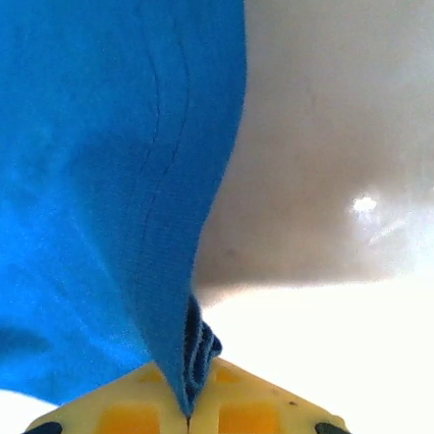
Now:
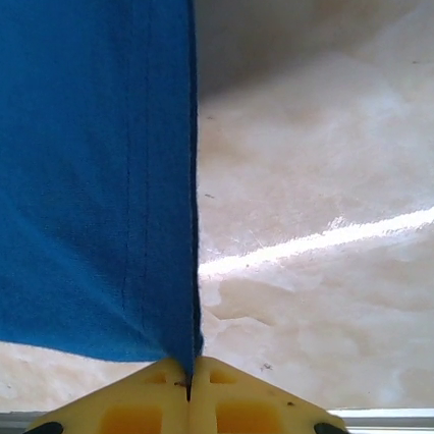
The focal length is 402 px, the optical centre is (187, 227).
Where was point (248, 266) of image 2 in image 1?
hidden
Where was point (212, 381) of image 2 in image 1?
on the gripper
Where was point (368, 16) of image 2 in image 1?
out of view
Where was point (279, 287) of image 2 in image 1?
out of view
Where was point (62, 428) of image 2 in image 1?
on the gripper
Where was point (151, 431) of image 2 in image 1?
on the gripper
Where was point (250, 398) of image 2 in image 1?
on the gripper
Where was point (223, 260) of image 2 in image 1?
hidden
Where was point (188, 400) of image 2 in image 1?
on the gripper
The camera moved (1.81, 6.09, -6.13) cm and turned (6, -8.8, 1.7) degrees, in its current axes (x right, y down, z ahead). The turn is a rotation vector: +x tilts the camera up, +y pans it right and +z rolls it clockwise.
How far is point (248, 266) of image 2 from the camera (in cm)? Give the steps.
In image 1: hidden, so can't triangulate
Depth by eye ≈ 18.4 cm
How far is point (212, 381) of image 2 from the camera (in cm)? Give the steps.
In image 1: it moves with the camera, so can't triangulate
Depth by eye ≈ 8.0 cm
